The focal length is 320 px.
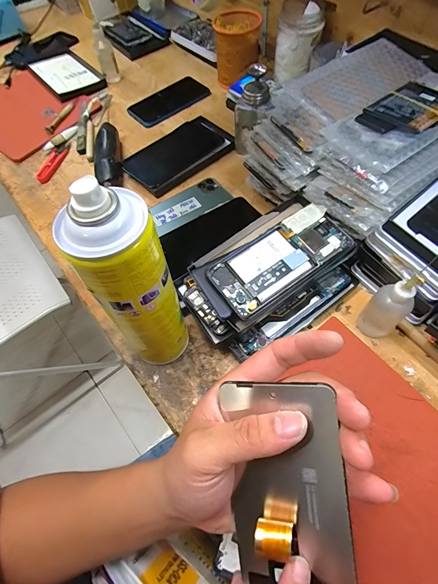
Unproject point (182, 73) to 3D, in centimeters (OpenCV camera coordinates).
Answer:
(-7.2, -43.2, 63.4)

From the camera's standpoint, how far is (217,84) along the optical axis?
620 mm

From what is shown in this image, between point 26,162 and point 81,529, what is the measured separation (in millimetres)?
542

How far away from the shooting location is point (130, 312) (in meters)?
0.254

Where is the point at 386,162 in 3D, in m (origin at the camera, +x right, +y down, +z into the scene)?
(0.159, -0.123, 0.304)

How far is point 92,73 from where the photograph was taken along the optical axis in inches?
26.97

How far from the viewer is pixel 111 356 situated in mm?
1095

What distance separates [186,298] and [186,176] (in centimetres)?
23.4

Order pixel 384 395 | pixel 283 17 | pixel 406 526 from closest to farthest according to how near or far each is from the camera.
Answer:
pixel 406 526
pixel 384 395
pixel 283 17

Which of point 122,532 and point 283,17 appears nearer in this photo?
point 122,532

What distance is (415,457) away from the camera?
30.0cm

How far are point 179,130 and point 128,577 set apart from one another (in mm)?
587

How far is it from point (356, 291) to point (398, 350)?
0.083 metres

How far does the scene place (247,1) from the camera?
616mm

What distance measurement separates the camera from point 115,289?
0.225 meters

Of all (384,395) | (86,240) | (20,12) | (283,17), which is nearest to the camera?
(86,240)

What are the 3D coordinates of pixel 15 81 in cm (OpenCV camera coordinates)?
(-42.0, -43.4, 65.9)

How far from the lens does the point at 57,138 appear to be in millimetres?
545

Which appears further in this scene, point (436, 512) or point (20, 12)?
point (20, 12)

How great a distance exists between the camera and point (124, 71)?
25.44 inches

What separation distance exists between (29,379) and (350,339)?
41.08 inches

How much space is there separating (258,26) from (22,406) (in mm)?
1157
